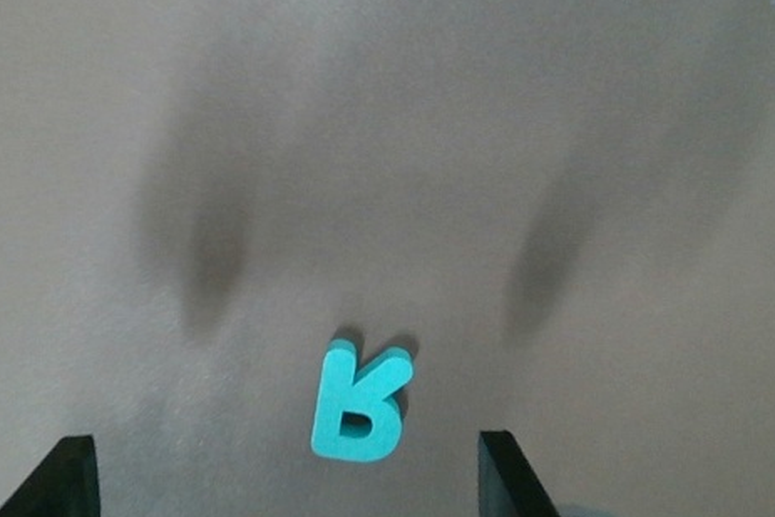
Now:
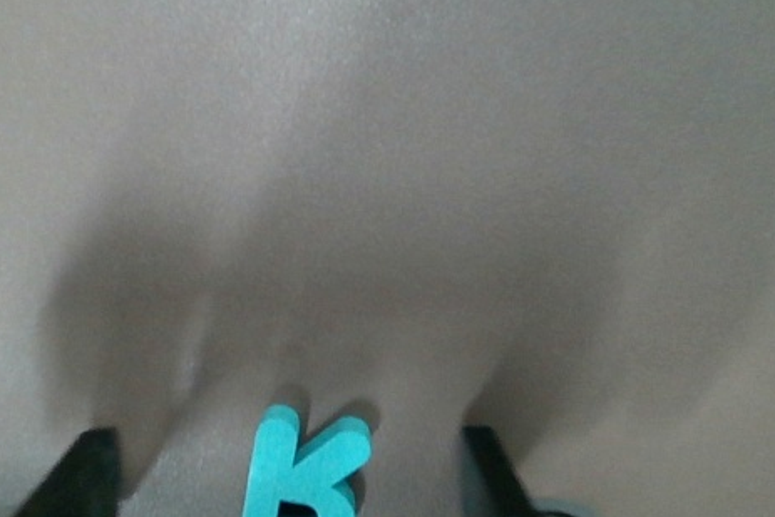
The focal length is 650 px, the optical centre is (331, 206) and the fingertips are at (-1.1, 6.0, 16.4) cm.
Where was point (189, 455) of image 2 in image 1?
[270, 379]
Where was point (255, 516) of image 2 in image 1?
[324, 423]
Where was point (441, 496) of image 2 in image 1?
[468, 407]
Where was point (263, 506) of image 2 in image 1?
[330, 415]
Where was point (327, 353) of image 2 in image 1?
[377, 298]
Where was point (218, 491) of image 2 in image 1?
[293, 404]
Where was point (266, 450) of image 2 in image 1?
[331, 373]
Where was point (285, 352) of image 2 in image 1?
[343, 298]
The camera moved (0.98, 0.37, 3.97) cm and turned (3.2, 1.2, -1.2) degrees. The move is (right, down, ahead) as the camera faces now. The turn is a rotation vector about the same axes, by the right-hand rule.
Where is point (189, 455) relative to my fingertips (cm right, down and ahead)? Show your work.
Match in image 1: (270, 379)
Lens distortion: small
With the camera's turn undone = (270, 379) rotated by (-3.2, -1.2, 1.2) degrees = (251, 417)
Shift in x = 251 - 189 = 62 px
Pixels from centre = 251 - 331 = -80 px
Depth = (focal length × move right - pixels from centre × move ahead) / shift = (650 × 0.98 - (-80) × 3.97) / 62 = (637 - (-317.6)) / 62 = 954.6 / 62 = 15.4 cm
Right of the camera = (x - centre x) × depth / focal length = (189 - 331) × 15.4 / 650 = -3.4 cm
Down from the camera = (y - centre y) × depth / focal length = (455 - 206) × 15.4 / 650 = 5.9 cm
Offset = (right, down, depth) - fingertips = (-3.4, 5.9, 15.4) - (-1.1, 6.0, 16.4) = (-2.3, -0.1, -1.0) cm
Between the fingers? maybe
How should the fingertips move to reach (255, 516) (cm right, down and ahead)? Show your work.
Match in image 1: (324, 423)
Lens distortion: small
With the camera's turn undone = (324, 423) rotated by (-3.2, -1.2, 1.2) degrees = (305, 464)
Shift in y = 464 - 516 = -52 px
Pixels from centre = 464 - 206 = 258 px
Depth = (focal length × move down - pixels from centre × move ahead) / shift = (650 × 0.37 - 258 × 3.97) / (-52) = (240.5 - 1024.26) / (-52) = -783.76 / (-52) = 15.1 cm
Right of the camera = (x - centre x) × depth / focal length = (255 - 331) × 15.1 / 650 = -1.8 cm
Down from the camera = (y - centre y) × depth / focal length = (516 - 206) × 15.1 / 650 = 7.2 cm
Offset = (right, down, depth) - fingertips = (-1.8, 7.2, 15.1) - (-1.1, 6.0, 16.4) = (-0.7, 1.2, -1.3) cm
Between the fingers? maybe
